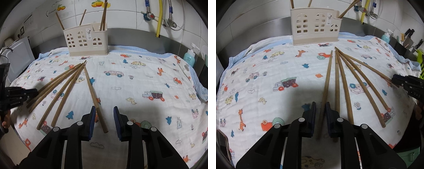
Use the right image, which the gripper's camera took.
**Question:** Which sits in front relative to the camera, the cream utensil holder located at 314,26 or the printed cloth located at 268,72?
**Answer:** the printed cloth

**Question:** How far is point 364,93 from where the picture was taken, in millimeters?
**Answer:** 149 millimeters

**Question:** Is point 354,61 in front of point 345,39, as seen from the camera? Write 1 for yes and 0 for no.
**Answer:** 1

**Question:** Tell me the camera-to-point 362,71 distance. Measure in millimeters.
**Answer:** 192 millimeters

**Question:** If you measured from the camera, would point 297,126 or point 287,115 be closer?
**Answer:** point 297,126

